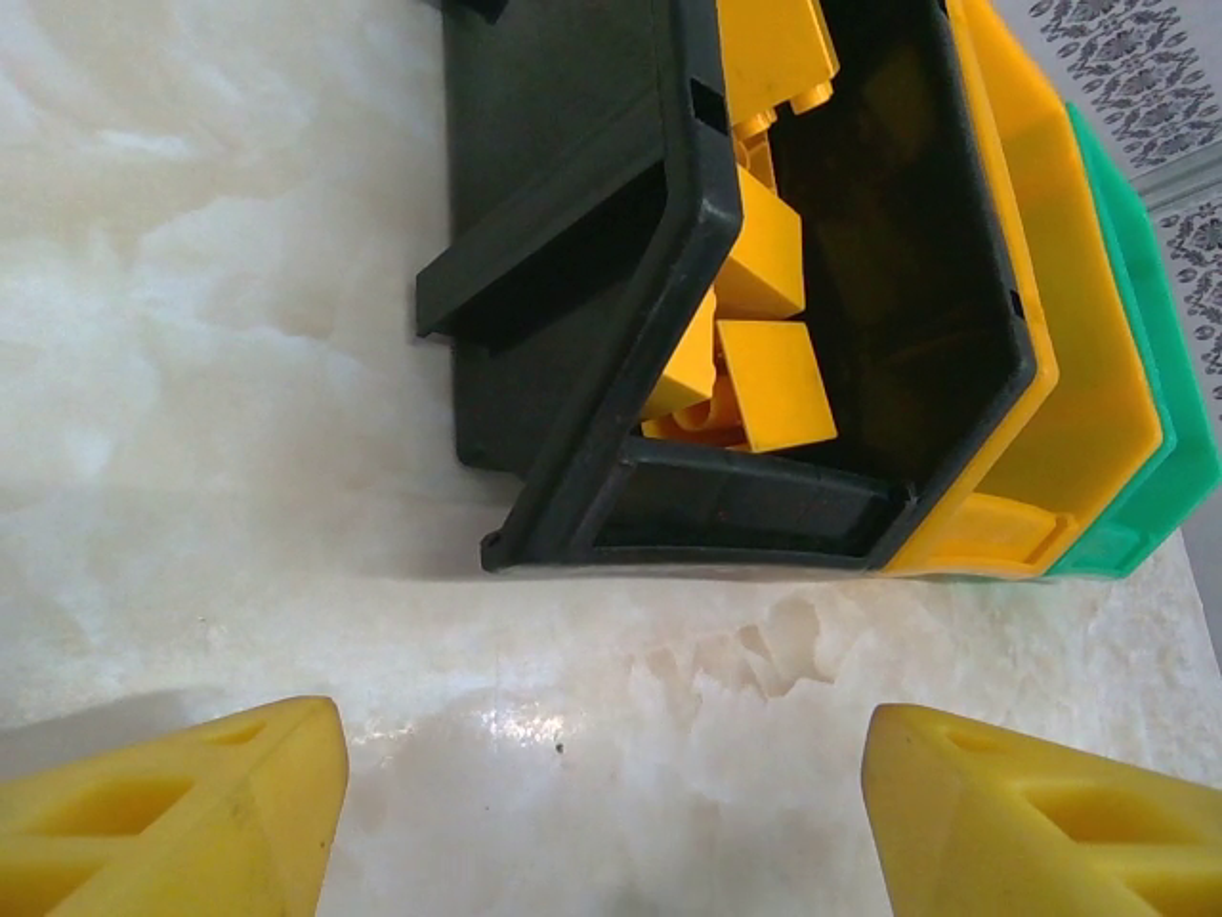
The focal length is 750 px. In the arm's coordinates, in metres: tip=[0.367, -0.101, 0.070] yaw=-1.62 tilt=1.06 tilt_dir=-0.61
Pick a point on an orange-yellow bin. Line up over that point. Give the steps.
Orange-yellow bin: pixel (1098, 383)
Spot straight below the gripper: (387, 745)
Gap right in the image ~ 0.219 m
Gap up in the image ~ 0.122 m
Image right, in the arm's axes = (cos(yaw), sin(yaw)) = (cos(-1.62), sin(-1.62)) = (-0.049, -0.999)
Image up, in the arm's axes = (-sin(yaw), cos(yaw)) = (0.999, -0.049)
Move = gap right * image right + gap up * image up = 0.219 * (-0.049, -0.999) + 0.122 * (0.999, -0.049) = (0.111, -0.225) m
New position = tip + move = (0.367, -0.101) + (0.111, -0.225) = (0.478, -0.326) m
Length of the move = sqrt(0.111**2 + (-0.225)**2) = 0.251 m
Lined up before the move (within 0.02 m)? 0.251 >= 0.02, so no
